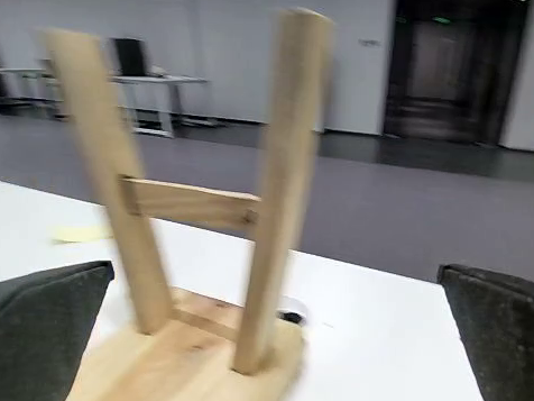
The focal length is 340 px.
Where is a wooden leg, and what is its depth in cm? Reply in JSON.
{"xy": [305, 30], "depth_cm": 16.1}
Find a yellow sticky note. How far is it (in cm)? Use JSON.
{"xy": [63, 235], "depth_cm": 46.5}
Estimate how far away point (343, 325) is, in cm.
32.9
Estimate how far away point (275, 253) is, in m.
0.215
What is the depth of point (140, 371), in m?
0.254
